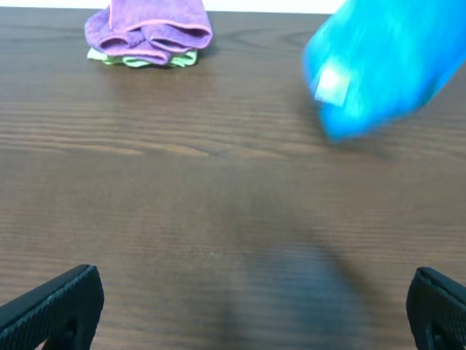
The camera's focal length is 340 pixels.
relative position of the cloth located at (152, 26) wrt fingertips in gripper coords 11.8 cm to the left, 4.7 cm up, 35.5 cm forward
